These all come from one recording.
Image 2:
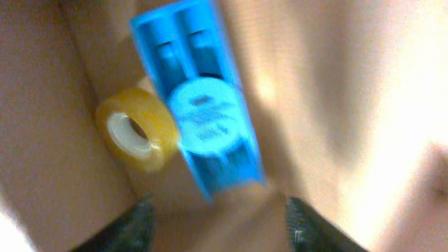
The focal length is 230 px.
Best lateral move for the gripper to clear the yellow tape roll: right.
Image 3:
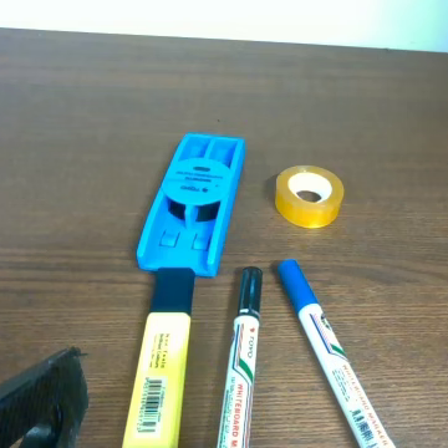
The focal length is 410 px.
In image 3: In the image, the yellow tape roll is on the right.
